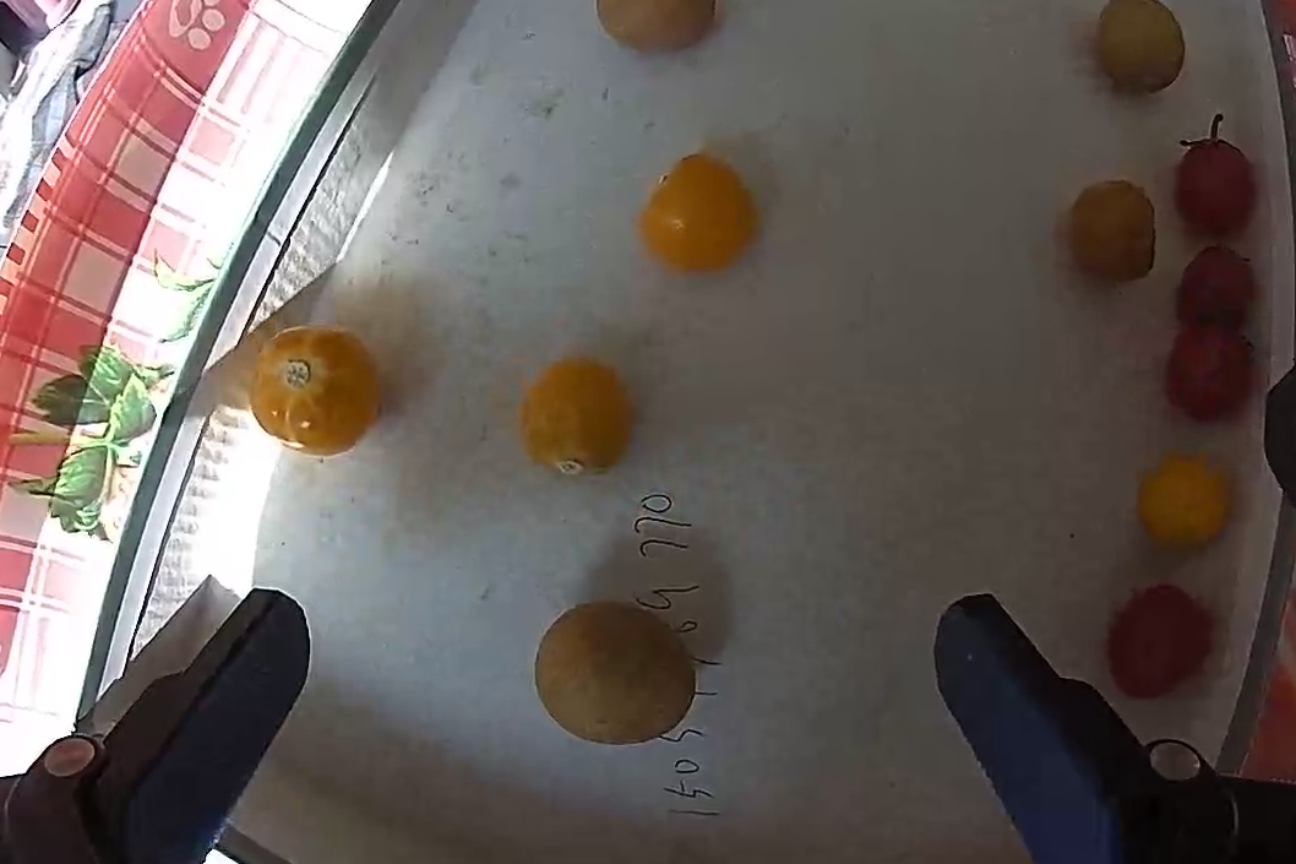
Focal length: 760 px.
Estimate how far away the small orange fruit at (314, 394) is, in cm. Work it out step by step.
Actual span: about 2.3 cm
Edge pixels: (314, 326), (314, 455)
Span in the image = 455 - 326 = 129 px
Depth = focal length * actual span / span in the image = 760 * 2.3 / 129 = 13.6 cm
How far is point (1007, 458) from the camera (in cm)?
13.7
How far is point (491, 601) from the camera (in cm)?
13.6
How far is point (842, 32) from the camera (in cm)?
16.3
